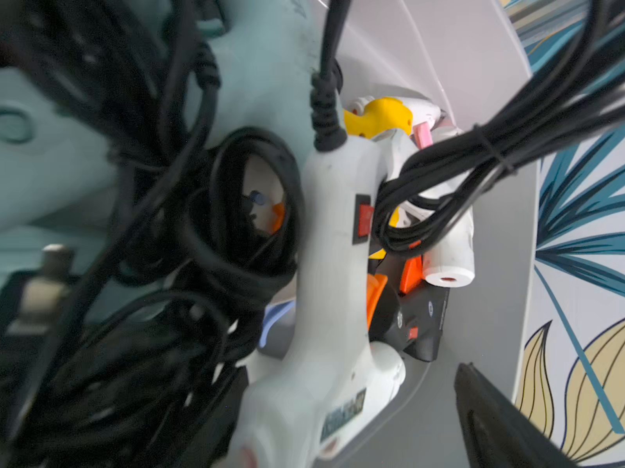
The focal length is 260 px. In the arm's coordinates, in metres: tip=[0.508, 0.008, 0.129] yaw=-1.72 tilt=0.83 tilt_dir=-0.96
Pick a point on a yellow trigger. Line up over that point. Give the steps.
Yellow trigger: pixel (381, 117)
Where the gripper would land: (269, 327)
Offset right in the image ≈ 0.064 m
Offset up in the image ≈ 0.129 m
Image right, in the arm's axes = (cos(yaw), sin(yaw)) = (cos(-1.72), sin(-1.72)) = (-0.149, -0.989)
Image up, in the arm's axes = (-sin(yaw), cos(yaw)) = (0.989, -0.149)
Move = offset right · image right + offset up · image up = 0.064 · (-0.149, -0.989) + 0.129 · (0.989, -0.149) = (0.118, -0.083) m
Goal = tip + move = (0.508, 0.008) + (0.118, -0.083) = (0.626, -0.075) m
Length of the move = √(0.118² + (-0.083)²) = 0.144 m
Lined up to begin with (within 0.02 m)? 0.144 ≥ 0.02, so no
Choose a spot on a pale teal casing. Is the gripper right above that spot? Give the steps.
Pale teal casing: pixel (63, 162)
Where the gripper would land: (269, 327)
Offset right in the image ≈ -0.081 m
Offset up in the image ≈ 0.067 m
Image right, in the arm's axes = (cos(yaw), sin(yaw)) = (cos(-1.72), sin(-1.72)) = (-0.149, -0.989)
Image up, in the arm's axes = (-sin(yaw), cos(yaw)) = (0.989, -0.149)
Move = offset right · image right + offset up · image up = -0.081 · (-0.149, -0.989) + 0.067 · (0.989, -0.149) = (0.078, 0.070) m
Goal = tip + move = (0.508, 0.008) + (0.078, 0.070) = (0.586, 0.078) m
Length of the move = √(0.078² + 0.070²) = 0.105 m
Lined up (within 0.02 m)? 0.105 ≥ 0.02, so no
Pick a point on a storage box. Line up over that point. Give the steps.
Storage box: pixel (501, 292)
Where the gripper would land: (269, 327)
Offset right in the image ≈ 0.213 m
Offset up in the image ≈ 0.006 m
Image right, in the arm's axes = (cos(yaw), sin(yaw)) = (cos(-1.72), sin(-1.72)) = (-0.149, -0.989)
Image up, in the arm's axes = (-sin(yaw), cos(yaw)) = (0.989, -0.149)
Move = offset right · image right + offset up · image up = 0.213 · (-0.149, -0.989) + 0.006 · (0.989, -0.149) = (-0.026, -0.212) m
Goal = tip + move = (0.508, 0.008) + (-0.026, -0.212) = (0.482, -0.204) m
Length of the move = √((-0.026)² + (-0.212)²) = 0.214 m
Lined up to begin with (within 0.02 m)? 0.214 ≥ 0.02, so no
